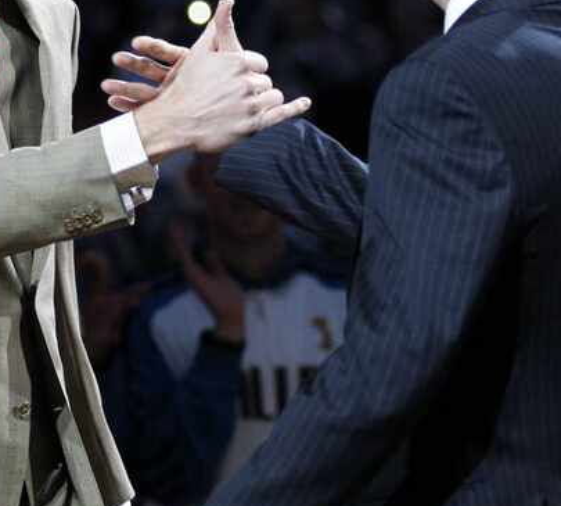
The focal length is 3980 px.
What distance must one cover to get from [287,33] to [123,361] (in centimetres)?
580

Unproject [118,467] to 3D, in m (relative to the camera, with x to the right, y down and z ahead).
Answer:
(-0.26, 0.35, 6.42)

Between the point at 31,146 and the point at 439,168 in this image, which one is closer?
the point at 439,168

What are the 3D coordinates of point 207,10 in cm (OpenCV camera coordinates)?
(-22, -73, 1201)

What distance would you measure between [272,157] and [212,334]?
12.8ft

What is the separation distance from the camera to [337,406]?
499cm

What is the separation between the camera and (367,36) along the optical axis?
15.7 m

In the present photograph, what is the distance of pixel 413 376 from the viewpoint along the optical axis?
4.93 m

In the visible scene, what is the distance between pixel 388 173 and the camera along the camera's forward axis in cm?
507

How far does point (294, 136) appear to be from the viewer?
5945 millimetres

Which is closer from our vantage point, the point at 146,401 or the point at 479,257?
the point at 479,257

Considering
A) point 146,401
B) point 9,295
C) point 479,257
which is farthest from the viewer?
point 146,401

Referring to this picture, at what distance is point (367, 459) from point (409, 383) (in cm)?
14

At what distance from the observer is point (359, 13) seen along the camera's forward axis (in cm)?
1679

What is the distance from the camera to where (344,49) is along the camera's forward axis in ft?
50.1

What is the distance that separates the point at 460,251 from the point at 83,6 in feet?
36.5

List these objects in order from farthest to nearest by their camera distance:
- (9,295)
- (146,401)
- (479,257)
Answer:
(146,401)
(9,295)
(479,257)

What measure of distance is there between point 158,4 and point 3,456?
10.5 metres

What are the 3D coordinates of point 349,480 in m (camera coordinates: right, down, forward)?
(0.09, 0.29, 5.03)

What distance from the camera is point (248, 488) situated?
5.07 m

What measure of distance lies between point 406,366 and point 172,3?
11.3 meters

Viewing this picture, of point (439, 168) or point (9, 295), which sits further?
point (9, 295)

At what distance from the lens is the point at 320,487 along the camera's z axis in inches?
198
